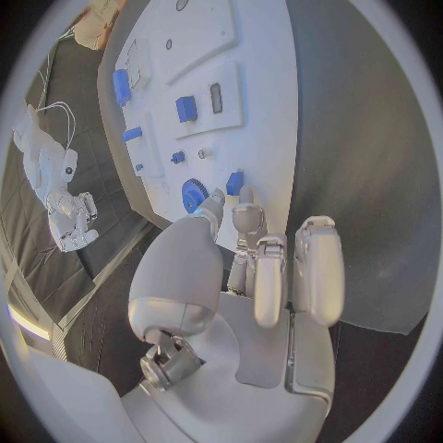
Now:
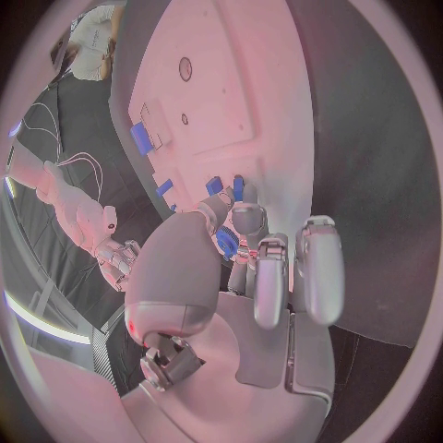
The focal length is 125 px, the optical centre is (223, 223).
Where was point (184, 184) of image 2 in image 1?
[153, 131]
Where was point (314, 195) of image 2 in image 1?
[300, 102]
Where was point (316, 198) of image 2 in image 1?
[303, 106]
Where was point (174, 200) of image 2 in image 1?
[142, 159]
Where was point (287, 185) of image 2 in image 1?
[269, 90]
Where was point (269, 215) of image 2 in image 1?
[248, 138]
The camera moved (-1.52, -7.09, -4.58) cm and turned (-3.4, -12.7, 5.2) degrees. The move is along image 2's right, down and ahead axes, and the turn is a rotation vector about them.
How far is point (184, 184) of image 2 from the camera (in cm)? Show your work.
Match in image 1: (153, 131)
Lens distortion: too large to triangulate
Depth by eye ~ 24.7 cm
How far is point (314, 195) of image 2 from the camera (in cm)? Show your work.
Match in image 1: (300, 102)
Lens distortion: too large to triangulate
Depth by eye ~ 10.0 cm
